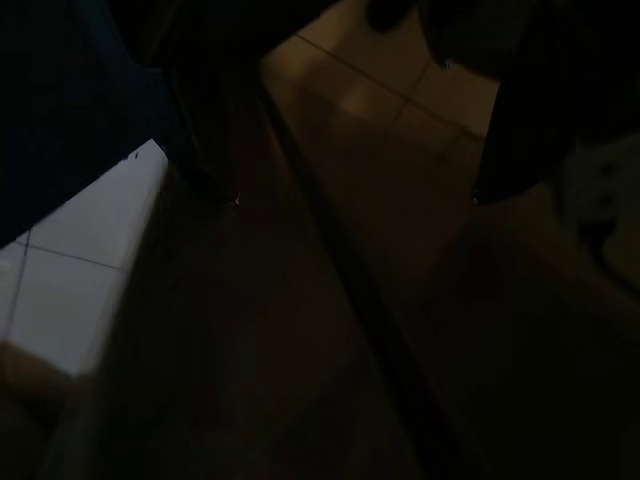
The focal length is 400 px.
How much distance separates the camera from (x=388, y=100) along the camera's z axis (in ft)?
2.293

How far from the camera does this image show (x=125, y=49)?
0.235ft

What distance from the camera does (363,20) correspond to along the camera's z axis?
2.127 feet

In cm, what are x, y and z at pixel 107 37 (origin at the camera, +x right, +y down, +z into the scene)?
(-3.9, -3.8, 7.2)

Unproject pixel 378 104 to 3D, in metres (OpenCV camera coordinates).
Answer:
(0.103, -0.251, 0.697)

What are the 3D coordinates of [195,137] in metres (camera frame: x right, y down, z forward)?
(-0.025, -0.022, 0.078)

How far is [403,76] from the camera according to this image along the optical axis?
2.258 feet

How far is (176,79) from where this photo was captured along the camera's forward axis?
0.068m

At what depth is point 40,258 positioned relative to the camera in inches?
33.48

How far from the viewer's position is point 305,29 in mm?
621

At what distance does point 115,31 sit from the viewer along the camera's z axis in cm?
7.2

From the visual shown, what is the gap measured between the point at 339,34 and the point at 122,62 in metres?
0.669

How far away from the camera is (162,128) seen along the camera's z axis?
0.243 feet
